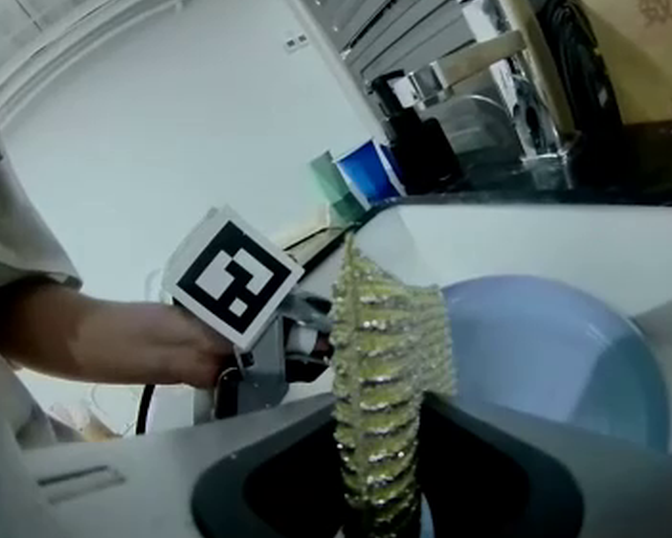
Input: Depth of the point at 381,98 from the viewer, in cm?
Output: 29.9
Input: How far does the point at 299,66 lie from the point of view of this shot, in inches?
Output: 80.5
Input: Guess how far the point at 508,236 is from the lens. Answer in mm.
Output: 235
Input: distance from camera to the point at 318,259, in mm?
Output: 380
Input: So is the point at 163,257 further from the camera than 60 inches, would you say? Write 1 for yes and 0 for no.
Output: 1
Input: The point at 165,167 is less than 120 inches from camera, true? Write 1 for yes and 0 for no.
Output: 1
